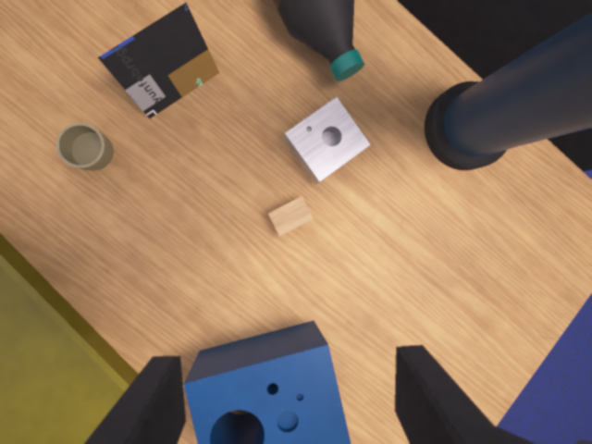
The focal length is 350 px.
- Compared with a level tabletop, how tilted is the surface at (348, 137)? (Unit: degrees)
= 0
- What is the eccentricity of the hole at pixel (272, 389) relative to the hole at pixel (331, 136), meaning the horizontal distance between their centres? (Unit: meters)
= 0.22
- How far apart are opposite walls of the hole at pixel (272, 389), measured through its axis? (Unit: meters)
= 0.01
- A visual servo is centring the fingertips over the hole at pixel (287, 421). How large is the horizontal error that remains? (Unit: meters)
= 0.11
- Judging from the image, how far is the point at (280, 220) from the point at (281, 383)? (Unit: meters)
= 0.14
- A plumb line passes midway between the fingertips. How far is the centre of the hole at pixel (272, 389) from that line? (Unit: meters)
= 0.08
